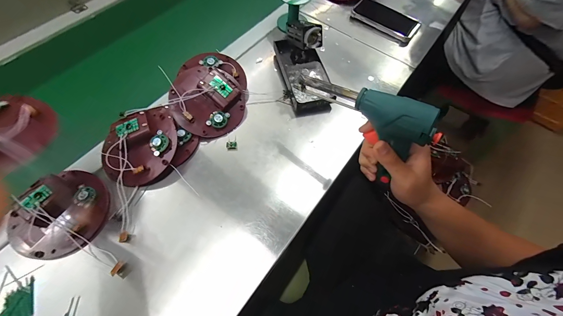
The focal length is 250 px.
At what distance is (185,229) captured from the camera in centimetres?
56.6

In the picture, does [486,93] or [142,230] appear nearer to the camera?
[142,230]

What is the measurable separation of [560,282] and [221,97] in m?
0.44

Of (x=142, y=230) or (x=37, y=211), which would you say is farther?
(x=142, y=230)

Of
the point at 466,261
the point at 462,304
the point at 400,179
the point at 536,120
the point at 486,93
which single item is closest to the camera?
the point at 462,304

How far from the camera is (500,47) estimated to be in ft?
2.30

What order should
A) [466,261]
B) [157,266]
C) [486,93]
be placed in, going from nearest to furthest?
[466,261], [157,266], [486,93]

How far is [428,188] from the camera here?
33.5cm

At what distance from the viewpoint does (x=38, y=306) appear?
1.014ft

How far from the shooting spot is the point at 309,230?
22.87 inches

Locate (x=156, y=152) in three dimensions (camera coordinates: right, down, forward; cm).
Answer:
(-18.5, -0.9, 37.1)

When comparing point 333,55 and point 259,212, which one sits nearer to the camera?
point 333,55

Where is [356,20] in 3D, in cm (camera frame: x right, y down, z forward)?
(17.4, -31.9, 58.1)

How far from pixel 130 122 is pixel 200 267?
34.7cm

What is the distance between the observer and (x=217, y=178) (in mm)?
589

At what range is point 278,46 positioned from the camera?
0.50 metres

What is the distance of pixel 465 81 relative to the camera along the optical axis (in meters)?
0.80

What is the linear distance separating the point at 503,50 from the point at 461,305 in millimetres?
785

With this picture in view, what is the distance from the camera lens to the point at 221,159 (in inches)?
22.84

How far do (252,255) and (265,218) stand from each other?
89 millimetres

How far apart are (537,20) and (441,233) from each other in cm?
59.8

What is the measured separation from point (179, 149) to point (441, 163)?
714mm

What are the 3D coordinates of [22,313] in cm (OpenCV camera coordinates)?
(-31.0, 18.6, 29.9)
